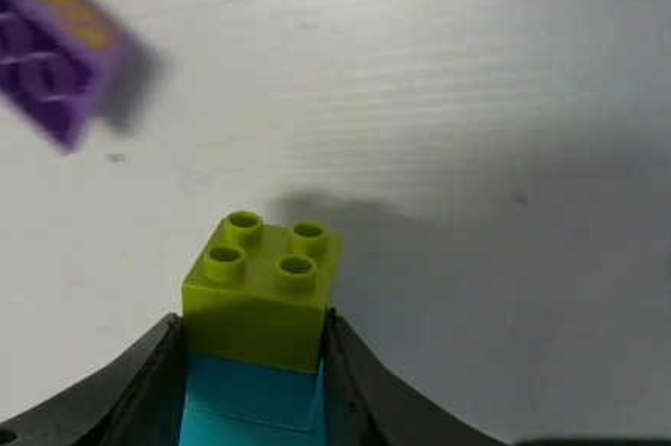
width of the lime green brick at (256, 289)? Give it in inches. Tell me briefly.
The width across the lime green brick at (256, 289) works out to 1.3 in.
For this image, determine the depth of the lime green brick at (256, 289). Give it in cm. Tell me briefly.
The camera is separated from the lime green brick at (256, 289) by 13.3 cm.
